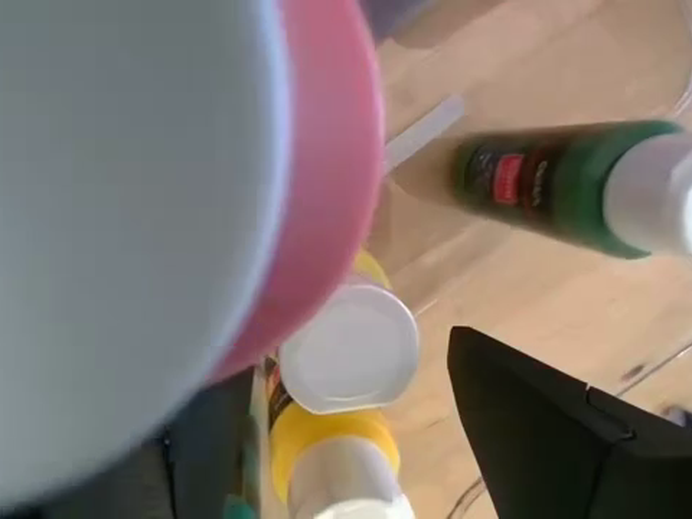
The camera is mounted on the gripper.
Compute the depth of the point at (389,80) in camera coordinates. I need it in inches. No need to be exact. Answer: That's 7 inches.
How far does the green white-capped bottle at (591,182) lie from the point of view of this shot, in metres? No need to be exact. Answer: About 0.11 metres from the camera.
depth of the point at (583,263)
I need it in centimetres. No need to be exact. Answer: 21 centimetres from the camera.
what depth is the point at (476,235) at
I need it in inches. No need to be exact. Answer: Depth: 8 inches.
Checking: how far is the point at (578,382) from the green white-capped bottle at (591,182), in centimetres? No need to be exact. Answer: Best guess: 5 centimetres.
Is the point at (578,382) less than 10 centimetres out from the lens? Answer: yep
